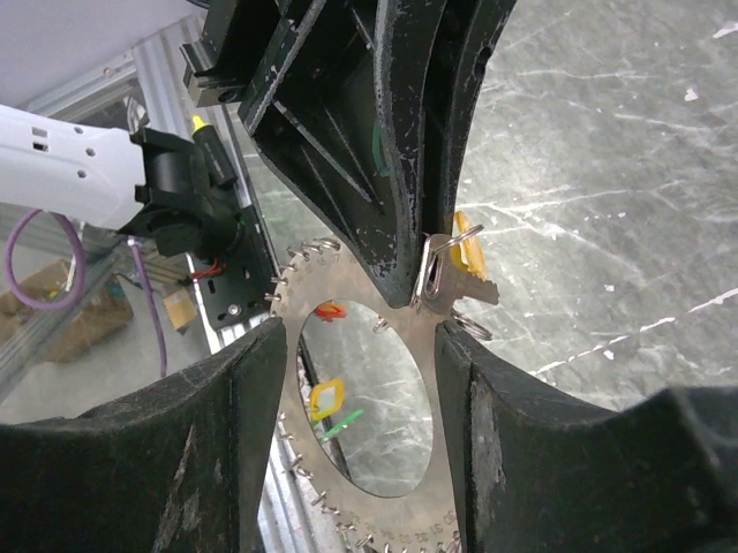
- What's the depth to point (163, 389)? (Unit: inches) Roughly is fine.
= 3
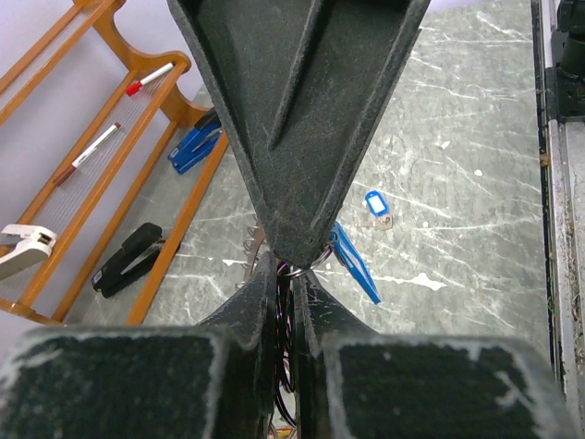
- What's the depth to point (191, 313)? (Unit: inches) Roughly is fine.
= 21
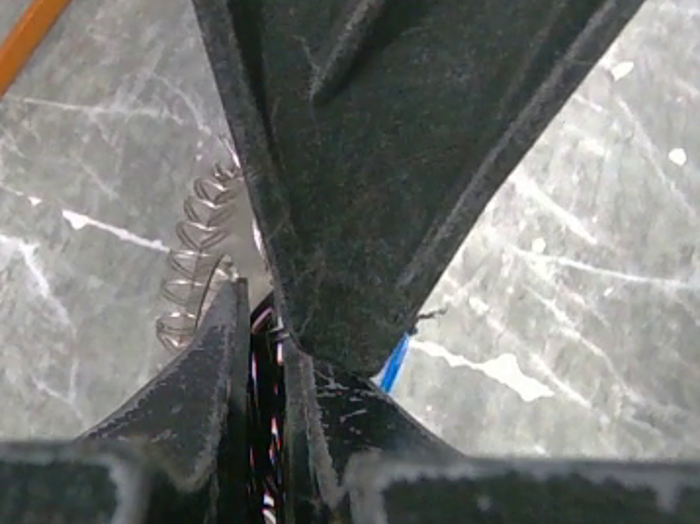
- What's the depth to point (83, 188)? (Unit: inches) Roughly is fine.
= 20
